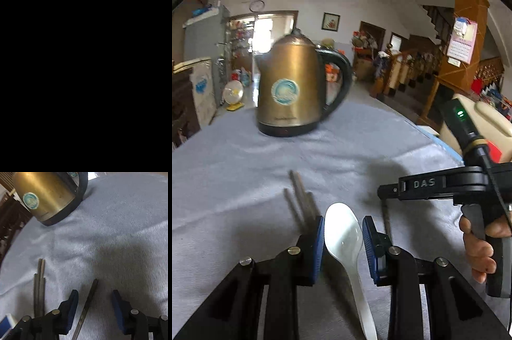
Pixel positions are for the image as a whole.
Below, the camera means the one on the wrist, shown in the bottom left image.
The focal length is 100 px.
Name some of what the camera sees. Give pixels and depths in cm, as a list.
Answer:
- round table (142,222): 14.7 cm

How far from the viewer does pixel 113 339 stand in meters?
0.092

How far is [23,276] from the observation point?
23.9 cm

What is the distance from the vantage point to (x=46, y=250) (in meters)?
0.234

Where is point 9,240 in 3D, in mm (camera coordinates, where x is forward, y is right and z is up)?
(508, -462, 106)

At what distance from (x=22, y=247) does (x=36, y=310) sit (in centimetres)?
25.3

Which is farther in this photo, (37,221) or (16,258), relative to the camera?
(37,221)

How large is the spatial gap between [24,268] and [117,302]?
0.258m

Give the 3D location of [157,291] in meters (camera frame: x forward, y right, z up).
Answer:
(0.095, 0.087, -0.041)

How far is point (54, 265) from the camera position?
196 mm

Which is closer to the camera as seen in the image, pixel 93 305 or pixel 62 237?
pixel 93 305

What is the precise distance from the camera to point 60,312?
0.256 ft

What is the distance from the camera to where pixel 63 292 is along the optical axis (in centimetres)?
15.8

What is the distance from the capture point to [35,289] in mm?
194

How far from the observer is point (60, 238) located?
227 millimetres

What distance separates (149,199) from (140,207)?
0.038m

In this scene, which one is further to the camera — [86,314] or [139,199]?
[139,199]

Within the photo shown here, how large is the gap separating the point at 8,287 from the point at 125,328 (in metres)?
0.362
